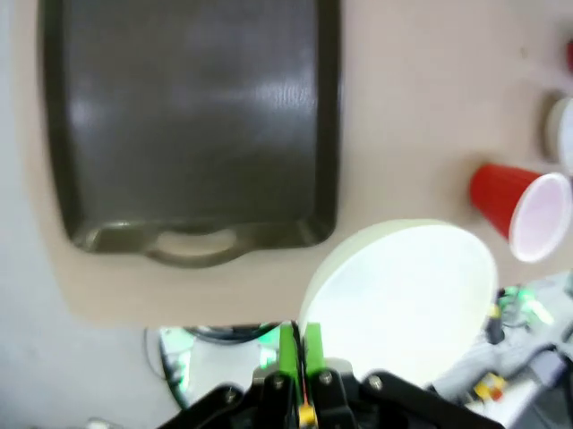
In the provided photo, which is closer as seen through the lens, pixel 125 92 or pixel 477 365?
pixel 125 92

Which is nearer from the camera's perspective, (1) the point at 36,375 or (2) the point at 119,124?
(2) the point at 119,124

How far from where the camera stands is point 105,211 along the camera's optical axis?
31.4 cm

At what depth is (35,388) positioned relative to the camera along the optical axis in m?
1.262

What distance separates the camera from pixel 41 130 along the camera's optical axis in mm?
266

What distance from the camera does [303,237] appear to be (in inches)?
13.03

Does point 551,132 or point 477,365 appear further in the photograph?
point 477,365

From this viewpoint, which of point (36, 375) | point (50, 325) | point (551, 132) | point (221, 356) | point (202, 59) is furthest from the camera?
point (36, 375)

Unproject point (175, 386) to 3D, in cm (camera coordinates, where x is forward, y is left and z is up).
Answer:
(53.6, 20.9, -31.7)

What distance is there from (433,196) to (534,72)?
227 mm

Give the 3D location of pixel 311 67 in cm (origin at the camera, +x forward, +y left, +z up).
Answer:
(28.1, -2.3, 14.2)

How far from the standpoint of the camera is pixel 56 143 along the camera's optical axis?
26.4 cm

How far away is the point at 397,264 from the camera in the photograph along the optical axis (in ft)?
0.475

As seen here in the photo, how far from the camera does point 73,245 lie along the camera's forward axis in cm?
30.0

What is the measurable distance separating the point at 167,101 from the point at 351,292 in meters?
0.242

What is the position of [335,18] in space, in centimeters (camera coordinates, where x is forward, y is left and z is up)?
(24.6, -4.3, 17.7)

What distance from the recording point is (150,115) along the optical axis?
282 millimetres

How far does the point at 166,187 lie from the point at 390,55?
0.262 meters

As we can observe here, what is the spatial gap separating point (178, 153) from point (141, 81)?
8.0 cm

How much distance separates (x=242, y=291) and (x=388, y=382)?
29.8 centimetres

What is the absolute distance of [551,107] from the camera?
322mm

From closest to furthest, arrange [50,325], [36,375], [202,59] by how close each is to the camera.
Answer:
[202,59]
[50,325]
[36,375]

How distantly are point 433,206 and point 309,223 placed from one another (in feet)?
0.506
